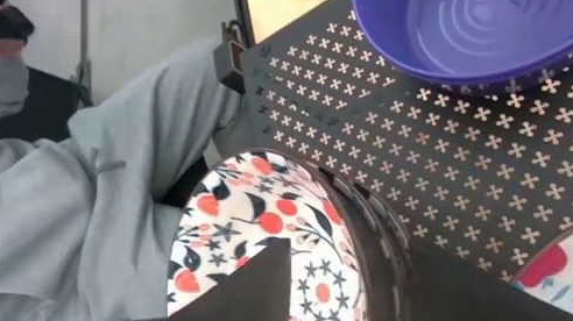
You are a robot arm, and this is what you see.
[INFO] the blue bowl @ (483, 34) horizontal side vs hand: right
[INFO] fingertip approach offset of the blue bowl: 108 millimetres
